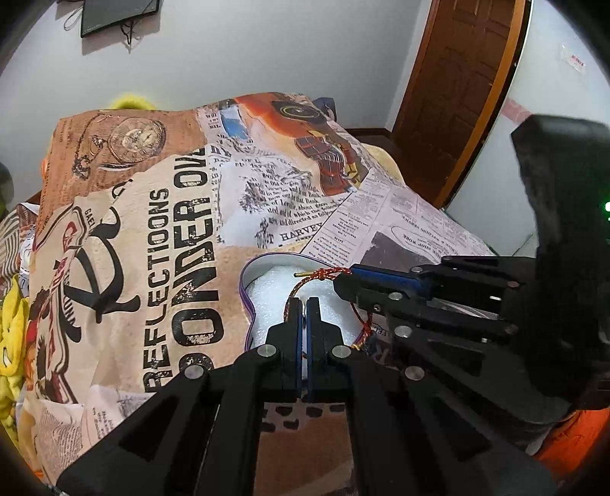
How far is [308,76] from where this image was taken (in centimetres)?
122.2

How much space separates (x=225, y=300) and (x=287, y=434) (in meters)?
0.111

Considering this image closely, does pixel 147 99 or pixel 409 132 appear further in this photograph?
pixel 409 132

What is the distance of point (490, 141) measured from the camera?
0.777 meters

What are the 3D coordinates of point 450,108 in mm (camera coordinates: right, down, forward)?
(1112, -1056, 1322)

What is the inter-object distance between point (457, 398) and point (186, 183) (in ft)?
0.935

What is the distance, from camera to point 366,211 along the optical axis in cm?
27.4

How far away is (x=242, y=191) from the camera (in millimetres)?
238

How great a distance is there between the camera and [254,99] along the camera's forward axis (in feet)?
1.872

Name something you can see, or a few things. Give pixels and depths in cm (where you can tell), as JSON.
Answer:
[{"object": "printed cloth", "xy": [172, 228], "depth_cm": 20.3}, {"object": "red cord bracelet", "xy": [323, 274]}, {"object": "tin", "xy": [244, 282], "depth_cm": 16.6}]

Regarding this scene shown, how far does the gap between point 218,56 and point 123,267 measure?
125.7 centimetres

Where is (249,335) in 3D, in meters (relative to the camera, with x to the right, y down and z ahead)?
(-0.035, 0.056, 0.134)

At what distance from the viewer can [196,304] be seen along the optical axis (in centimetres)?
15.6

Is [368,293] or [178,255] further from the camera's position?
[178,255]

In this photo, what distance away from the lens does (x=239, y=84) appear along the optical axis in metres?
1.052

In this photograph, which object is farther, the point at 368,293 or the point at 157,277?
the point at 157,277

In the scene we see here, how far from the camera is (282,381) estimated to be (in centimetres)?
6.9

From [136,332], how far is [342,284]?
0.155m
